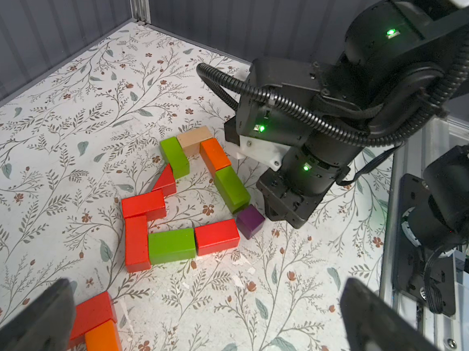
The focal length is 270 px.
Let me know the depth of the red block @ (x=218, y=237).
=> approximately 367 mm
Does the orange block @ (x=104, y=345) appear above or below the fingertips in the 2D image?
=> below
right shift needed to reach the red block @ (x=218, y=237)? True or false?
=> true
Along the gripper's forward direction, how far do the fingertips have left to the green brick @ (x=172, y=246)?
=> approximately 195 mm
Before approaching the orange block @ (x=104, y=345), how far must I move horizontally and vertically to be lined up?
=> left 106 mm and down 224 mm
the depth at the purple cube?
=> approximately 391 mm
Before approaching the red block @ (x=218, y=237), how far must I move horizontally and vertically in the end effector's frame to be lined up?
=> right 17 mm and down 191 mm
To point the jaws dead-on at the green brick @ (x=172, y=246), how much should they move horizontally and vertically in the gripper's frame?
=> left 44 mm and down 191 mm
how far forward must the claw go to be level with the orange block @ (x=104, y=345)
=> approximately 100 mm
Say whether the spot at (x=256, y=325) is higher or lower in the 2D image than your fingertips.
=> lower
